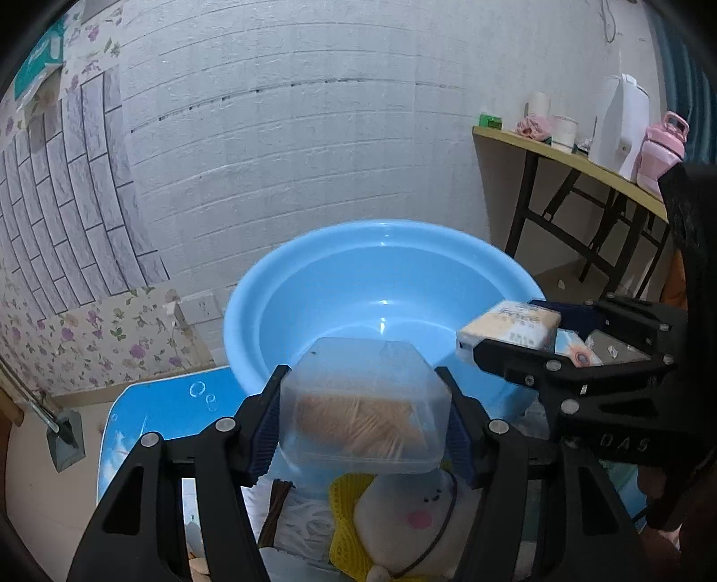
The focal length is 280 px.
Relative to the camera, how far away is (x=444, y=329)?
0.290 meters

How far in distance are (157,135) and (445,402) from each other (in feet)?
2.192

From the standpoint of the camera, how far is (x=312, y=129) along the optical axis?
1.691 feet

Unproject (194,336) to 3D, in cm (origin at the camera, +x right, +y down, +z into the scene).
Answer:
(-50.4, 11.3, 72.6)

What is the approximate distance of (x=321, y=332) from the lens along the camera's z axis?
0.281 m

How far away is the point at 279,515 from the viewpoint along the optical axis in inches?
5.00

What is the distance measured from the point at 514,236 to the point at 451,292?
668mm

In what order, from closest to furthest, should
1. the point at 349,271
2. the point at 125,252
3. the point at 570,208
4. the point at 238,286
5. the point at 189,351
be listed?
1. the point at 238,286
2. the point at 349,271
3. the point at 125,252
4. the point at 189,351
5. the point at 570,208

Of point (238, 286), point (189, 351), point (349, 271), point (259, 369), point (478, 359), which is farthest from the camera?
point (189, 351)

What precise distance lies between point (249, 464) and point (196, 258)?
0.670 m

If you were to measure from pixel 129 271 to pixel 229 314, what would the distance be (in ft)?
2.030

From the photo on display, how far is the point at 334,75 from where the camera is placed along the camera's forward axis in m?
0.448

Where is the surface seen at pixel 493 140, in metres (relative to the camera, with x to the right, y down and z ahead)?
(0.401, -0.479, 0.659)

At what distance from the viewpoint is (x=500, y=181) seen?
29.92 inches

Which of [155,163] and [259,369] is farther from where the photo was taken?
[155,163]

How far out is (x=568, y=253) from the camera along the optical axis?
3.920 feet

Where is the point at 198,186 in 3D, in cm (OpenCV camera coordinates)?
(-35.8, -25.1, 49.7)

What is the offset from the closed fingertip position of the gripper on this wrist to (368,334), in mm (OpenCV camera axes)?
(9, 1, 155)

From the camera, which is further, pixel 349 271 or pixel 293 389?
pixel 349 271

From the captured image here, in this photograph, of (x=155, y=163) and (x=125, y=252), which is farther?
(x=125, y=252)

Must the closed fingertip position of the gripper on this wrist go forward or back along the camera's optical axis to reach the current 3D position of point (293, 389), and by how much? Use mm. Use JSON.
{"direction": "back", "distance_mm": 43}

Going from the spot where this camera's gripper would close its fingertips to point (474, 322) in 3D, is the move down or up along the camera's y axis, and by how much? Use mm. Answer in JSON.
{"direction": "up", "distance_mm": 22}

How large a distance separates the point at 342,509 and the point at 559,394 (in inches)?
5.10

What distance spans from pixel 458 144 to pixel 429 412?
0.767 metres

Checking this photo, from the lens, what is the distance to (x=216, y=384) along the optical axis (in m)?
0.244

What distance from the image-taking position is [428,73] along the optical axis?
19.31 inches

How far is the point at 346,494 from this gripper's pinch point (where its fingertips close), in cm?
8.2
